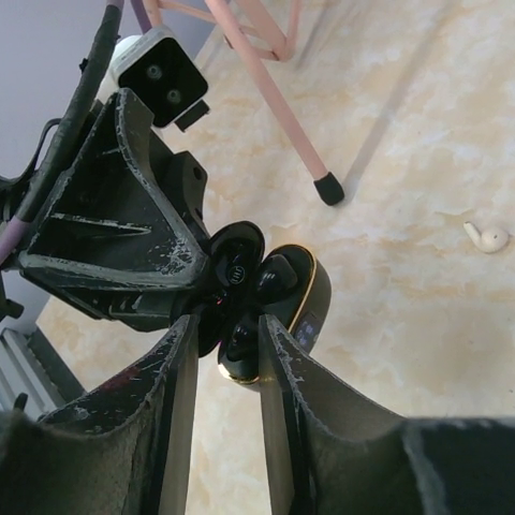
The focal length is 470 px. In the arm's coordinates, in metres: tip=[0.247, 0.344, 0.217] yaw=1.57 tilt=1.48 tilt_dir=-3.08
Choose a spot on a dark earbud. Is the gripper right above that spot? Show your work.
Dark earbud: pixel (276, 279)
Going straight down, the gripper lands at: (426, 441)
Offset right in the picture: about 0.012 m, after correcting for the viewing angle (in raw pixels, the point is left of the landing spot)
Offset up in the picture: about 0.018 m
Picture right, in the arm's axes = (cos(yaw), sin(yaw)) = (cos(1.57), sin(1.57)) = (0.001, 1.000)
Picture up, in the arm's axes = (-sin(yaw), cos(yaw)) = (-1.000, 0.001)
Move = offset right * picture right + offset up * picture up = 0.012 * (0.001, 1.000) + 0.018 * (-1.000, 0.001) = (-0.018, 0.012) m
Target = tip + move = (0.247, 0.344) + (-0.018, 0.012) = (0.229, 0.356) m
Length of the move = sqrt((-0.018)^2 + 0.012^2) = 0.022 m
Lined up (within 0.02 m)? 0.022 >= 0.02, so no
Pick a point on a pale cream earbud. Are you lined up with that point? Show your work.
Pale cream earbud: pixel (491, 240)
Going straight down, the gripper lands at: (426, 441)
Offset right in the picture: about 0.073 m
Offset up in the picture: about 0.114 m
Picture right, in the arm's axes = (cos(yaw), sin(yaw)) = (cos(1.57), sin(1.57)) = (0.001, 1.000)
Picture up, in the arm's axes = (-sin(yaw), cos(yaw)) = (-1.000, 0.001)
Move = offset right * picture right + offset up * picture up = 0.073 * (0.001, 1.000) + 0.114 * (-1.000, 0.001) = (-0.114, 0.073) m
Target = tip + move = (0.247, 0.344) + (-0.114, 0.073) = (0.133, 0.417) m
Length of the move = sqrt((-0.114)^2 + 0.073^2) = 0.135 m
Lined up (within 0.02 m)? 0.135 >= 0.02, so no
